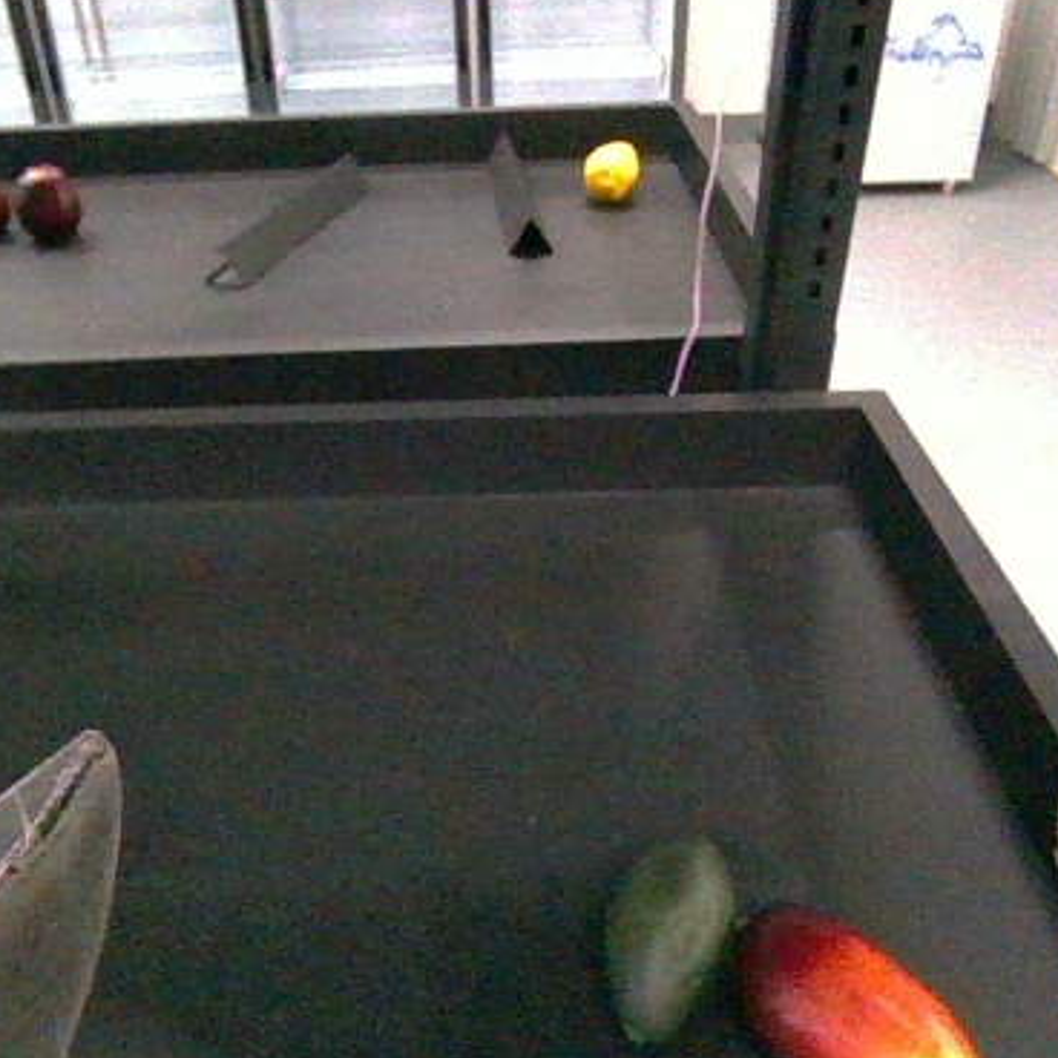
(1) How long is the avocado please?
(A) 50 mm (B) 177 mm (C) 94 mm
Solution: C
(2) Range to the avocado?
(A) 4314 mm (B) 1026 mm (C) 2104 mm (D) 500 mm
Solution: D
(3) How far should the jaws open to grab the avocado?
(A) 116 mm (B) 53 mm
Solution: B
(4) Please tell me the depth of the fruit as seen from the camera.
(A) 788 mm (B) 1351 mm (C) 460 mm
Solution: C
